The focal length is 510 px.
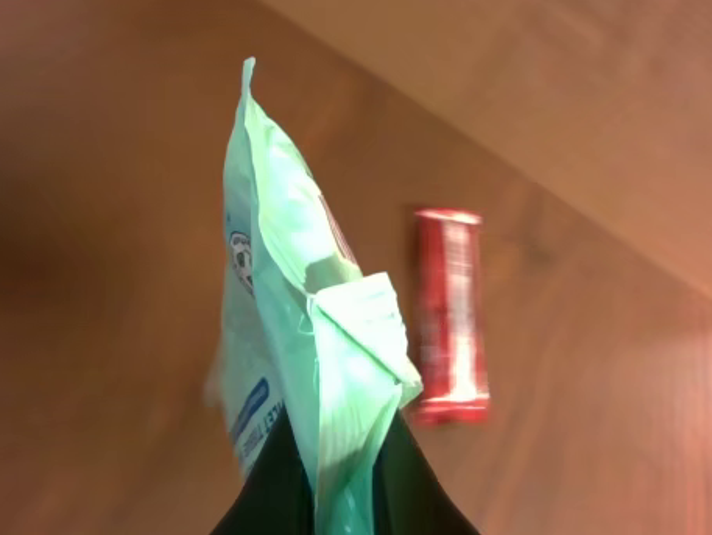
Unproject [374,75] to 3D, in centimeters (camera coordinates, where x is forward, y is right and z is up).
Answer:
(51.6, 1.9, 19.6)

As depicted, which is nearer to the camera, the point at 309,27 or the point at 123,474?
the point at 123,474

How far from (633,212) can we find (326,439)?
531 millimetres

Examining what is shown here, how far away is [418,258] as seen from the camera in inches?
17.27

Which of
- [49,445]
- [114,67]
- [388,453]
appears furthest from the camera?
[114,67]

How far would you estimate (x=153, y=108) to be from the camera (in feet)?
1.340

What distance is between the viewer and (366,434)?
77 mm

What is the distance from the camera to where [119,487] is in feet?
0.961

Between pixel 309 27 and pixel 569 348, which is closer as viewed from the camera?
pixel 569 348

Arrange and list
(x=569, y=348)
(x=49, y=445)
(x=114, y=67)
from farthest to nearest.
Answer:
(x=569, y=348)
(x=114, y=67)
(x=49, y=445)

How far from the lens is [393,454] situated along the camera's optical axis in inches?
2.84

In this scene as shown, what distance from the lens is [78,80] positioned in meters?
0.394

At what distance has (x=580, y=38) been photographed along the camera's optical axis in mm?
411

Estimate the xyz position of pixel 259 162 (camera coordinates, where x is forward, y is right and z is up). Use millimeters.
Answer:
(93, -18, 19)

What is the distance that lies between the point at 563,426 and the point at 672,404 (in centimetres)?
13.0

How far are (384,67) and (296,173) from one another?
0.450 m

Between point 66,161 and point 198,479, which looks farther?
point 66,161

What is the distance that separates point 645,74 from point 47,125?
0.471 metres

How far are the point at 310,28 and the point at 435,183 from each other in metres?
0.202

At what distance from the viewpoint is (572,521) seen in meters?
0.390

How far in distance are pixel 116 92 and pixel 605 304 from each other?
0.481m

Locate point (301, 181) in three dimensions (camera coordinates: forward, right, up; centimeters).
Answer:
(9.5, -1.0, 1.6)

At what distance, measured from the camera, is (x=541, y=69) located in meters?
0.444
